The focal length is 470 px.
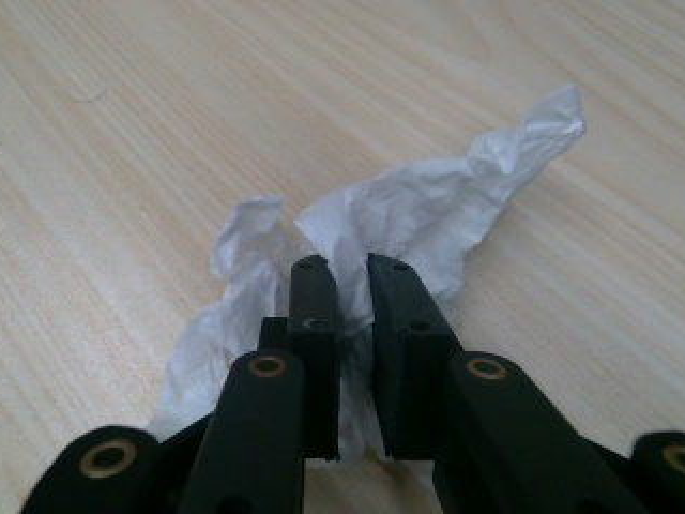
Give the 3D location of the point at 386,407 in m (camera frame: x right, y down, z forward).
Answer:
(0.007, 0.025, 0.079)

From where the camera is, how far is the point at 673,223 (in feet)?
0.42

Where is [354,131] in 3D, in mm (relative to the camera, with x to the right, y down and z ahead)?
(3, -36, 134)

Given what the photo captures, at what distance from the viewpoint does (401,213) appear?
3.91 inches

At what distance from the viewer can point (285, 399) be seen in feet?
0.20

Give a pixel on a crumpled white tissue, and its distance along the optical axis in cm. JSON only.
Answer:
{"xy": [448, 202], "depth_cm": 10.0}

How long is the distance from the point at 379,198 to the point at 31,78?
0.12 m

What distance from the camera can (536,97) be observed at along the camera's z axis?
0.14 meters

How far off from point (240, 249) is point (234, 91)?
65 mm

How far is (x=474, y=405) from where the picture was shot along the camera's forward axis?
6.1 cm

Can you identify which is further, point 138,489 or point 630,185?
point 630,185

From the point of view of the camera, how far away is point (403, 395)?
74 millimetres

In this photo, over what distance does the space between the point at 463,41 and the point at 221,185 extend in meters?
0.09

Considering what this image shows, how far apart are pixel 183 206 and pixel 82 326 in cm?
4.0

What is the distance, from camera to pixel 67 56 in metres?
0.14

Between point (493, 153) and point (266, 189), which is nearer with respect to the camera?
point (493, 153)

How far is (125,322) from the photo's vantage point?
0.11 metres

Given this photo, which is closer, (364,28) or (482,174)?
(482,174)
